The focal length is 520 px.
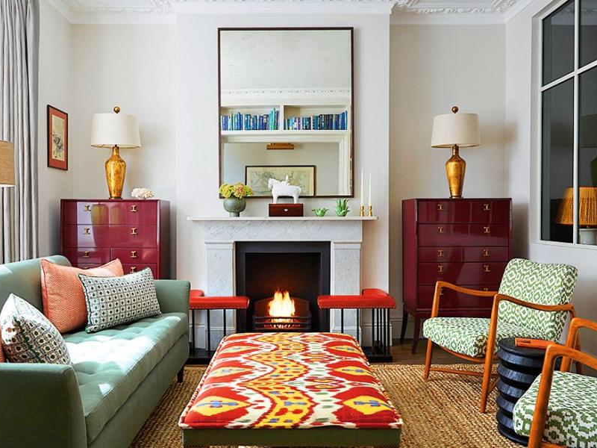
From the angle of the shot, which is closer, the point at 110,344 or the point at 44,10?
the point at 110,344

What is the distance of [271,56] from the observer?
455 centimetres

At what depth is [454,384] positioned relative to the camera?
11.4 ft

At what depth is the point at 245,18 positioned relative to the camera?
4535 mm

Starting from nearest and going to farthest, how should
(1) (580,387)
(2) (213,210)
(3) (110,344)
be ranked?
(1) (580,387) → (3) (110,344) → (2) (213,210)

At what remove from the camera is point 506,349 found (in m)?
2.80

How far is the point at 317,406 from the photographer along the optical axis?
189cm

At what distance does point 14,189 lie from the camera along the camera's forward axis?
3549 mm

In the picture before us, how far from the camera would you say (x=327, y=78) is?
4.56m

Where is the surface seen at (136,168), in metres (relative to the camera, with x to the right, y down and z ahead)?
(-1.47, -0.51, 4.75)

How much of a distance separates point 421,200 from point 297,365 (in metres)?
2.31

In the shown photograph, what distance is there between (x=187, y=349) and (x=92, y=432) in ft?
5.51

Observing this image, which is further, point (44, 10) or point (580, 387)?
point (44, 10)

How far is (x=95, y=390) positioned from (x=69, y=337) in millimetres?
926

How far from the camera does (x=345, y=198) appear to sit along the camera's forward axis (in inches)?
182

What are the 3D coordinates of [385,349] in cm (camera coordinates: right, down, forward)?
(68, 99, 414)

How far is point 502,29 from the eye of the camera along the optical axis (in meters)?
4.87

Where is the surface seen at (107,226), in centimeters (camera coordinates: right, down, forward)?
(-155, 2, 422)

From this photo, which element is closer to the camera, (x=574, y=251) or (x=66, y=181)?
(x=574, y=251)

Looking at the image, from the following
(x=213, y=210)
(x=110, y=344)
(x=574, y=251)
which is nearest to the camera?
(x=110, y=344)

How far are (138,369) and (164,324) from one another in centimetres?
70

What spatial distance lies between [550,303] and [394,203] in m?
1.92

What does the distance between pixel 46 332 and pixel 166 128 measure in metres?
3.13
